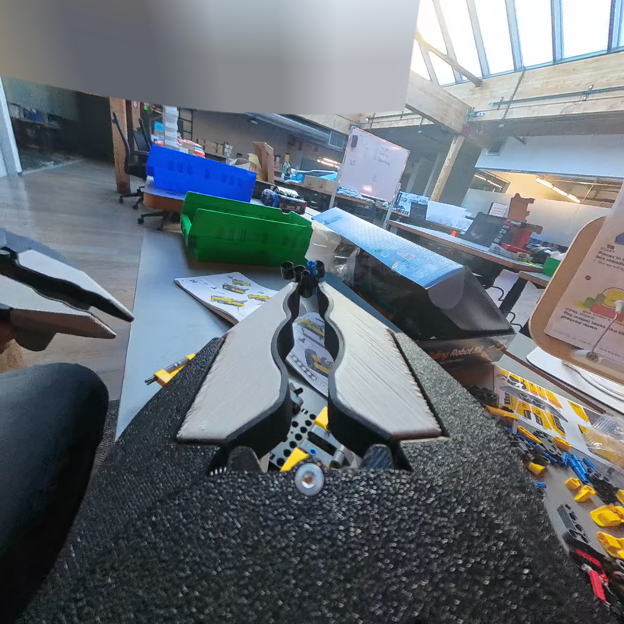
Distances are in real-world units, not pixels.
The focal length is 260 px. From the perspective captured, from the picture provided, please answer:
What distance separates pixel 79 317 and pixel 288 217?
0.626 meters

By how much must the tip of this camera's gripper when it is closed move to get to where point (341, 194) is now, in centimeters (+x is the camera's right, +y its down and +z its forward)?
(35.9, -142.1, 303.6)

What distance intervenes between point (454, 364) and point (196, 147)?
5098 millimetres

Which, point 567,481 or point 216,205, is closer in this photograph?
point 567,481

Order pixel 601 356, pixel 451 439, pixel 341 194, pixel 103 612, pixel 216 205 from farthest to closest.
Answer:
pixel 341 194 > pixel 216 205 > pixel 601 356 > pixel 451 439 > pixel 103 612

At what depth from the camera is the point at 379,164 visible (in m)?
3.124

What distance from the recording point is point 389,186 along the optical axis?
3.342m

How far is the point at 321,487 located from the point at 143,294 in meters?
0.401

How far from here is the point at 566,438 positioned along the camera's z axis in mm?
308

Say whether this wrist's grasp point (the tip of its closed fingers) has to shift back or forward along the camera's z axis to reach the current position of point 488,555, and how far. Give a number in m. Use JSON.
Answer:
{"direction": "back", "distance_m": 0.110}

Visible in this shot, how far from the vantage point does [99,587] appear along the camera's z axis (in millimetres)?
39

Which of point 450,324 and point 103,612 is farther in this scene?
point 450,324

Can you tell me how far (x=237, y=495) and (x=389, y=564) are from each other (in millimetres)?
28

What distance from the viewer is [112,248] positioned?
228.6 cm

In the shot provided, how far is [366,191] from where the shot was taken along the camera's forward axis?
3269 millimetres

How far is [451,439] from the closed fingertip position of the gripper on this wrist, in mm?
106

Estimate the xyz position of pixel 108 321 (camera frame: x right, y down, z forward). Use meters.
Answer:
(-1.032, 0.049, 1.325)

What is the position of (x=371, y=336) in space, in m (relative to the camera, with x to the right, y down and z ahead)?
(0.022, 0.009, 0.096)

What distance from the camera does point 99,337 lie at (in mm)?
225

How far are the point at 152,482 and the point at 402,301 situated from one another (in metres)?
0.396

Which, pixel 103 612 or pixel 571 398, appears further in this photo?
pixel 571 398

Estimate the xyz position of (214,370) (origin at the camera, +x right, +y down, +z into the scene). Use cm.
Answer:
(-3.0, 1.8, 8.1)

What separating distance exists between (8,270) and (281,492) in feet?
1.040

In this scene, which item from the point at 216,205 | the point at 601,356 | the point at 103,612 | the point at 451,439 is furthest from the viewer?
the point at 216,205

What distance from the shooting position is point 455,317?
329 millimetres

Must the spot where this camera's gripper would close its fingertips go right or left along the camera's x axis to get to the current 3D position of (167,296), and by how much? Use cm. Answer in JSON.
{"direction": "left", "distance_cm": 21.0}

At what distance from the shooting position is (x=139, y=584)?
39 millimetres
